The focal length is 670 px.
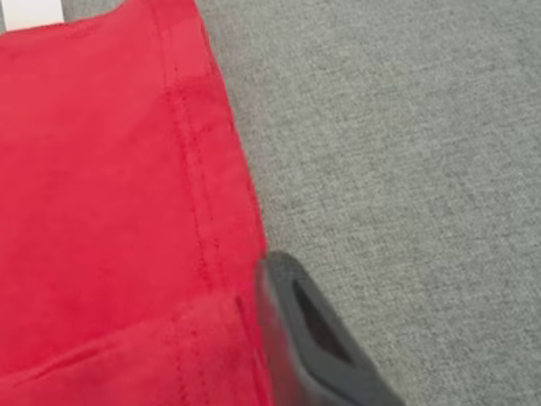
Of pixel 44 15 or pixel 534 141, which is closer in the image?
pixel 534 141

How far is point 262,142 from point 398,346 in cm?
7.8

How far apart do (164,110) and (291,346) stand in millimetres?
144

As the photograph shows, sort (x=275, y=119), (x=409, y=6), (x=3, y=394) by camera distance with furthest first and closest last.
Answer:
(x=409, y=6), (x=275, y=119), (x=3, y=394)

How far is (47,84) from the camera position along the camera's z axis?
241mm

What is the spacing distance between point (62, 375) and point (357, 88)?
13.2 centimetres

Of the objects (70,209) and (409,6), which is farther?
(409,6)

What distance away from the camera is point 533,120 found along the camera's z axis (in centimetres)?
21.3

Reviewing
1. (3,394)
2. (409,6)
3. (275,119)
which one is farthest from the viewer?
(409,6)

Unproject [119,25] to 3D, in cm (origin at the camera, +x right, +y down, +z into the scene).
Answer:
(-5.8, -6.9, 25.4)

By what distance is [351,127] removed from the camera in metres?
0.216

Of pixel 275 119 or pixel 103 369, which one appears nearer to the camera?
pixel 103 369

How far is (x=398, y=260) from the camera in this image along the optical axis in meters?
0.183

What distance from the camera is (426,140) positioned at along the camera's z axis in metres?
0.211

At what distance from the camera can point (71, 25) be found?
259mm

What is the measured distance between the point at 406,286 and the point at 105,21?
157mm

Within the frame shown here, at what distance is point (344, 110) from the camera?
8.73 inches

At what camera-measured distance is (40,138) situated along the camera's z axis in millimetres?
220

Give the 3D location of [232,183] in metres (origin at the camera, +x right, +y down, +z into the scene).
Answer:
(-0.011, -0.006, 0.197)

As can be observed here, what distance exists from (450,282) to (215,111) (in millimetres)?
87

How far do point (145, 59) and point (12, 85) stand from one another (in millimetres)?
53

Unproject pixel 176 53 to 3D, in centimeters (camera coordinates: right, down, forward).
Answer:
(-3.3, -5.2, 23.5)

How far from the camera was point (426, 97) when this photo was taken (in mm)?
223
